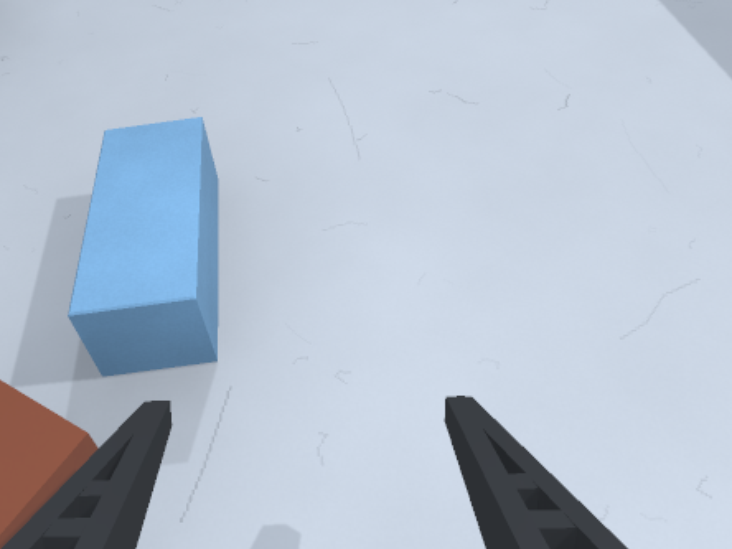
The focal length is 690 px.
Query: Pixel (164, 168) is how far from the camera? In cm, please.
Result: 17.2cm.
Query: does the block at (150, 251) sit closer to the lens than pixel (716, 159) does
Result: Yep.
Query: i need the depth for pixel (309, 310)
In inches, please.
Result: 6.8in.
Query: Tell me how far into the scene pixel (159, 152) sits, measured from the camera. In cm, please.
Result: 17.7cm.
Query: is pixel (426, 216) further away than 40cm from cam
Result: Nope.
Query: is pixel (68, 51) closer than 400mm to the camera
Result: Yep.
